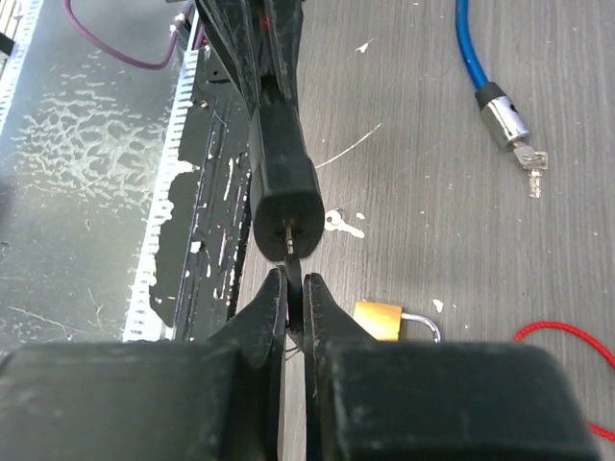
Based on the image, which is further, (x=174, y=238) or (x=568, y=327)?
(x=174, y=238)

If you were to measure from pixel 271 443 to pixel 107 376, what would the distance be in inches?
2.12

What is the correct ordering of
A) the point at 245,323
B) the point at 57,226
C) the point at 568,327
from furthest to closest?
the point at 57,226, the point at 568,327, the point at 245,323

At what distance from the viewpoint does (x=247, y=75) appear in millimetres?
166

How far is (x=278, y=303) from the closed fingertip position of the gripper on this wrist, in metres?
0.041

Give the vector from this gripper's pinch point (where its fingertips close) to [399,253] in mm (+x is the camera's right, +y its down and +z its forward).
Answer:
(89, -2, 189)

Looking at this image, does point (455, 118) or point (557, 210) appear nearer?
point (557, 210)

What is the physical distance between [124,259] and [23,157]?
277 mm

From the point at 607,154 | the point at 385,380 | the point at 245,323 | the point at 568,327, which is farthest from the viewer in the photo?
the point at 607,154

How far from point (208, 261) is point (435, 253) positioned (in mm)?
231

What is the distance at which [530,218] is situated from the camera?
0.308m

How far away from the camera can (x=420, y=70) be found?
0.374 metres

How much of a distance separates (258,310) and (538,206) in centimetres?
29.6

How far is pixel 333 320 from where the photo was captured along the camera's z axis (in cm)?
9.4

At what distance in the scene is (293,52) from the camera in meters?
0.166

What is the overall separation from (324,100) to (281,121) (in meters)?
0.273

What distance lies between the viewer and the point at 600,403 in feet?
0.864

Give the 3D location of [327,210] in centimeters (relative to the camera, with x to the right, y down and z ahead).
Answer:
(2.5, -2.4, 37.3)

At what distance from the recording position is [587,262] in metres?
0.287

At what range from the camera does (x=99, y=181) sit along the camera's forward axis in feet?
1.604

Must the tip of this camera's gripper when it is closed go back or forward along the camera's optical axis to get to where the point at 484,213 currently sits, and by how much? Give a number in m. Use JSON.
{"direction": "forward", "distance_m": 0.172}

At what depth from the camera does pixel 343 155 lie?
1.251 ft

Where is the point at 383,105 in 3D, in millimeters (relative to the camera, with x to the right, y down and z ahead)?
(82, -131, 379)

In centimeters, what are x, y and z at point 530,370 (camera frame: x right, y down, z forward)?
(2.0, 1.2, 3.3)

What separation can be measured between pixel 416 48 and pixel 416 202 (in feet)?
0.541

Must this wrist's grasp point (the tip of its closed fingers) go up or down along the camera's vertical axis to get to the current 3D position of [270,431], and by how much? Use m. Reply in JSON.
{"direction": "down", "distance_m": 0.020}

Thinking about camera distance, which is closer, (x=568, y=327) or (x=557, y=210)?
(x=568, y=327)
